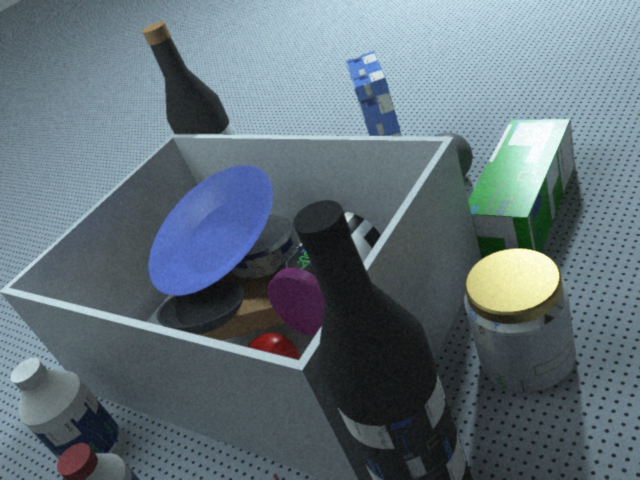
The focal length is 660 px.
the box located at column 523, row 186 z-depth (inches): 28
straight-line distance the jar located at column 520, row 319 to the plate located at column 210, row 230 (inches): 14
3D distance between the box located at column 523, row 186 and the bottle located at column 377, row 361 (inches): 15
